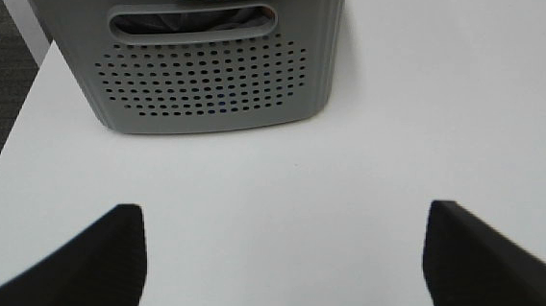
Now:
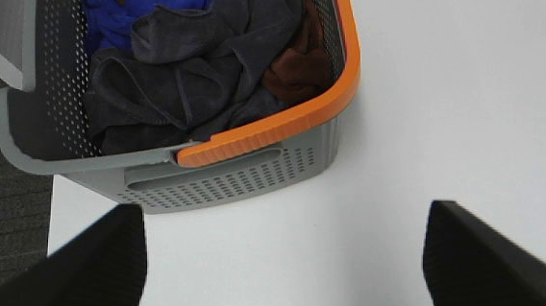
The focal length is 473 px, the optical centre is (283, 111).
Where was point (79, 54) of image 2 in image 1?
out of view
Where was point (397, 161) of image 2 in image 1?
[389, 118]
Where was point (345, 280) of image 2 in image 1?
[322, 217]
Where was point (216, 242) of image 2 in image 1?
[186, 167]
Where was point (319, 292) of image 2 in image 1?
[291, 225]
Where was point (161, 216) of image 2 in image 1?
[131, 138]
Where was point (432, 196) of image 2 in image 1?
[423, 151]
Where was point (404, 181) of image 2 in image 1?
[395, 136]
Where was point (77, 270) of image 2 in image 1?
on the gripper
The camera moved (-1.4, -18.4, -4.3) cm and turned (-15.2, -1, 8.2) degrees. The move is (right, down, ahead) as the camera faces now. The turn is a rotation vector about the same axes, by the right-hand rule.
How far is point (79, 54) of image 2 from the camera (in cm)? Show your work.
In image 1: out of view, so can't triangulate
Depth by eye: about 49.4 cm
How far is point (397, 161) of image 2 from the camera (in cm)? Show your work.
In image 1: (389, 118)
Lens distortion: small
Corrected for the turn = (389, 118) rotated by (15.2, 1, -8.2) degrees = (392, -27)
Disparity in y = -27 - 161 = -188 px
Pixels from centre = -27 - 111 = -138 px
Depth = (focal length * move down - pixels from centre * move ahead) / disparity = (473 * (-18.4) - (-138) * (-4.3)) / (-188) = (-8703.2 - 593.4) / (-188) = -9296.6 / (-188) = 49.5 cm
